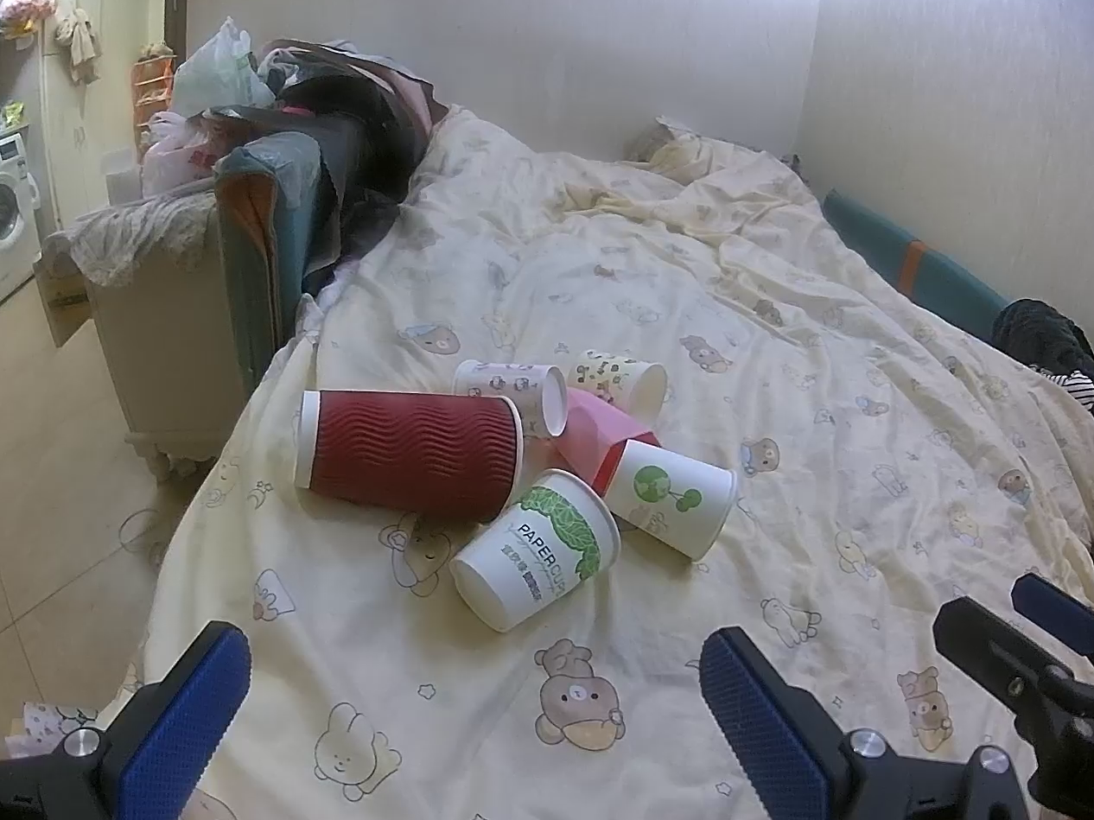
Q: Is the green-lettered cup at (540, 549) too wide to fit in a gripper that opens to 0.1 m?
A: no
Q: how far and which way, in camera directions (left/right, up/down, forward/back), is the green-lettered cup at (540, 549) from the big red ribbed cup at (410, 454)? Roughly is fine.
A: right: 0.07 m / down: 0.05 m / back: 0.02 m
